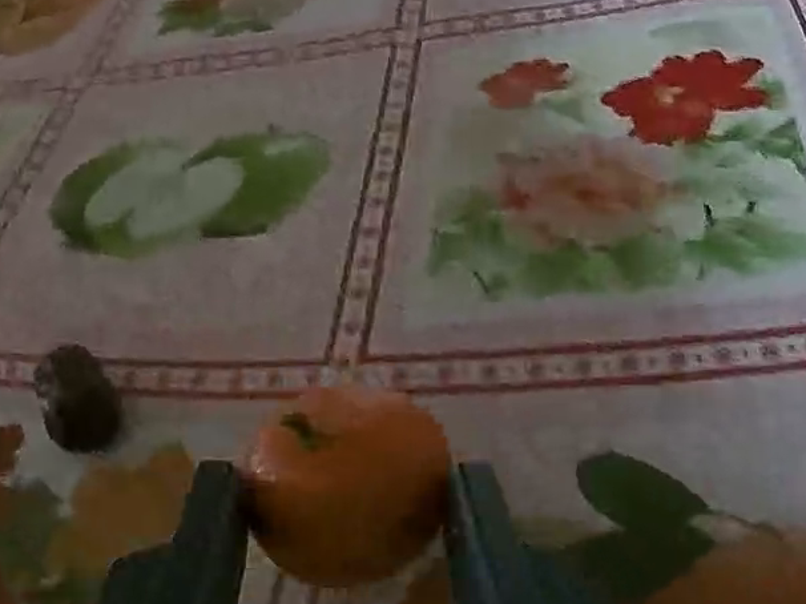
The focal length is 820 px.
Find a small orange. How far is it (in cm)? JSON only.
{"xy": [345, 476], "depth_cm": 11.2}
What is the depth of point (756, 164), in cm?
16.7
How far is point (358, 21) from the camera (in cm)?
25.7
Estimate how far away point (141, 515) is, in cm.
16.4
